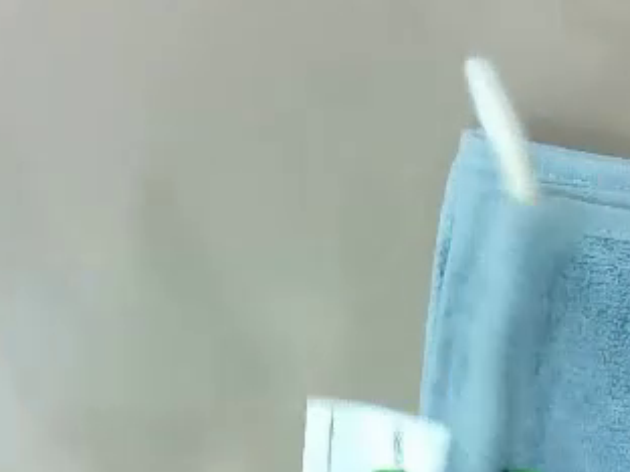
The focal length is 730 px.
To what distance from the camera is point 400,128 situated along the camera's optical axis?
0.673 ft

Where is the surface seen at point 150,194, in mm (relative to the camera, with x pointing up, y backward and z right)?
(15, -253, -58)

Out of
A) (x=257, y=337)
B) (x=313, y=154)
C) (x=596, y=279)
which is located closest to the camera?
(x=596, y=279)

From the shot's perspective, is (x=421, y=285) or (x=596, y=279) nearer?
(x=596, y=279)

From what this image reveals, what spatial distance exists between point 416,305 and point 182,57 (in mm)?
111

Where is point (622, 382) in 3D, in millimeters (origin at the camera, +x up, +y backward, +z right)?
(-34, -160, 72)

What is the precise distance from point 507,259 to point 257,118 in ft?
0.320

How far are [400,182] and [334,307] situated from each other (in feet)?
0.149

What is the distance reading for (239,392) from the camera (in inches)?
9.91

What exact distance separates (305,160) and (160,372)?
102 mm

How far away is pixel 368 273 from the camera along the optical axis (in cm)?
21.8

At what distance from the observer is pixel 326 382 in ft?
0.765

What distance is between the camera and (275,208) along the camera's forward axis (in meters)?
0.230

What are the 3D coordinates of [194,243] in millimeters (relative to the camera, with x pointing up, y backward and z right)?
(-2, -248, -41)

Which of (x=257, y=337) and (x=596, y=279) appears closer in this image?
(x=596, y=279)

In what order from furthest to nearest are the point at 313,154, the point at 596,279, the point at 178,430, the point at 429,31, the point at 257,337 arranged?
the point at 178,430 > the point at 257,337 > the point at 313,154 > the point at 429,31 > the point at 596,279

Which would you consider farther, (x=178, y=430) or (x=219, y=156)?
(x=178, y=430)

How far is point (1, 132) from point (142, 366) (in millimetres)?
115

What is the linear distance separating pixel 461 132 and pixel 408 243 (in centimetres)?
3.6

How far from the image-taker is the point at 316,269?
22.7 centimetres

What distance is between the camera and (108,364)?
281mm

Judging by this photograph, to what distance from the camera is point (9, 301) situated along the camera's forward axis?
306 mm

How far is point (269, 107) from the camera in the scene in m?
0.224
